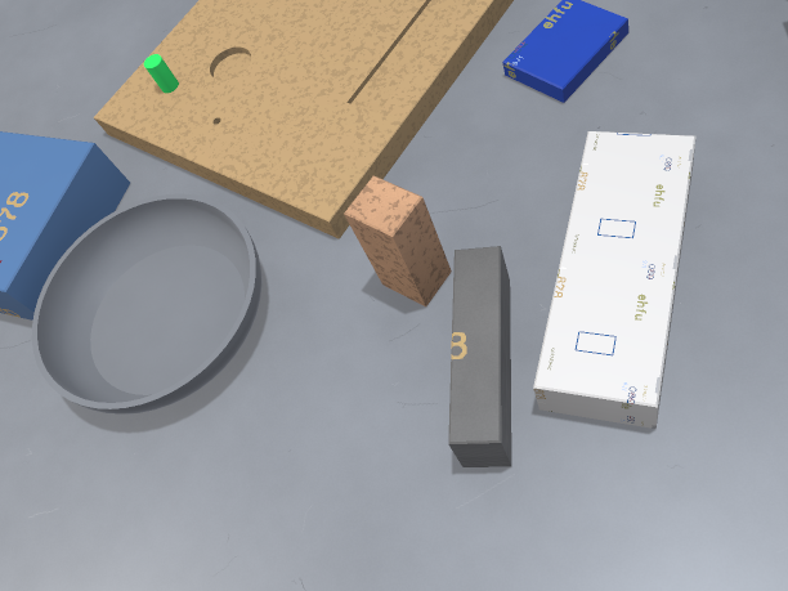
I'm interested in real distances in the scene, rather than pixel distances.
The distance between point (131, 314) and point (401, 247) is 17.0 centimetres.
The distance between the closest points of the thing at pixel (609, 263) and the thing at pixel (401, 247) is 5.6 centimetres.
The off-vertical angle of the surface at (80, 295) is 40°.
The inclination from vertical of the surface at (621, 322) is 90°.
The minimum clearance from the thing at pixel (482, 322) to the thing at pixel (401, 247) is 1.1 centimetres.
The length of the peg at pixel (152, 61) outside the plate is 2.1 centimetres.
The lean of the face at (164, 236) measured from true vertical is 47°.
